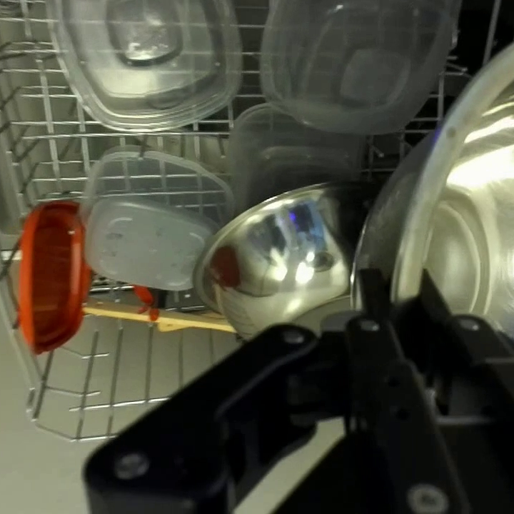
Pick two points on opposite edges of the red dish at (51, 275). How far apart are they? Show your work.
Actual size ~ 16.2 cm
Edges: (51, 350), (57, 201)
Apparent size = sqrt((57 - 51)**2 + (350 - 201)**2) = 149 px
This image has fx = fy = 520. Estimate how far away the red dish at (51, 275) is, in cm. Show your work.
Distance = focal length * actual size / apparent size = 520 * 16.2 / 149 = 56.5 cm
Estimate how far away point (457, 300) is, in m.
0.233
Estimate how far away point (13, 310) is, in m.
0.577
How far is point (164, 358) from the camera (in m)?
0.766
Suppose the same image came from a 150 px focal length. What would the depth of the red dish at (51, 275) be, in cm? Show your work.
Distance = focal length * actual size / apparent size = 150 * 16.2 / 149 = 16.3 cm
